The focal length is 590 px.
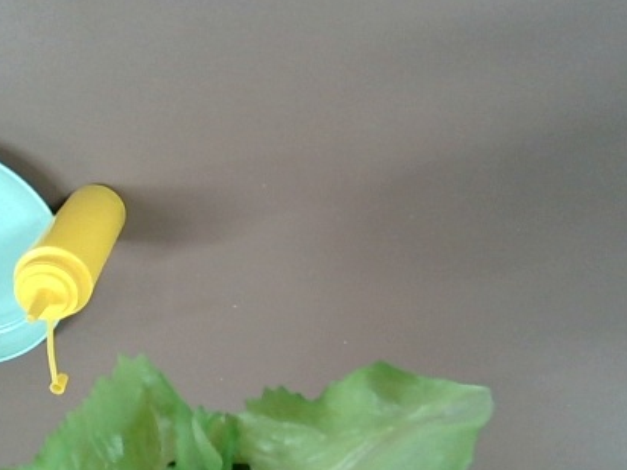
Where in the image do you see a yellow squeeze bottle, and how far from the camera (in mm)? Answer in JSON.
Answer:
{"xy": [72, 268], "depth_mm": 336}

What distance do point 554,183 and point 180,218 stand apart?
0.306 metres

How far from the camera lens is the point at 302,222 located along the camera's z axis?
1.613 ft

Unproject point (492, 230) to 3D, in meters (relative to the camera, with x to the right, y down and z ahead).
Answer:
(0.149, -0.003, 0.515)

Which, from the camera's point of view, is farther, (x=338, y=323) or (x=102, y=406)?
(x=338, y=323)

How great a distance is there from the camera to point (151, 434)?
0.455 ft

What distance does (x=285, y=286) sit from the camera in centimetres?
51.3

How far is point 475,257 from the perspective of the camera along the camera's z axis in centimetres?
52.4

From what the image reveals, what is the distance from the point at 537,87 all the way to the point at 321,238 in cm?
19.9

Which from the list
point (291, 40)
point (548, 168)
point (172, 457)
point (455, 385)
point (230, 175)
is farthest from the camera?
point (548, 168)

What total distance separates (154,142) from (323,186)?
137 mm

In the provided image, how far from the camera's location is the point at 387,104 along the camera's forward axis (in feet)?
1.519

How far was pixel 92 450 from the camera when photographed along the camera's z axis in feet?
0.445

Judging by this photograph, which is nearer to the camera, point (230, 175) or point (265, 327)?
point (230, 175)

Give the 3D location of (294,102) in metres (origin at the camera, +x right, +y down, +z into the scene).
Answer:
(-0.016, -0.099, 0.454)

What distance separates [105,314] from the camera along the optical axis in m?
0.504

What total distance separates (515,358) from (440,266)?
0.424 feet

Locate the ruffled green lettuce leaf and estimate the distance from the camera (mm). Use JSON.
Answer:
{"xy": [369, 450], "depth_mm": 153}

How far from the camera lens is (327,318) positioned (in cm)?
53.0
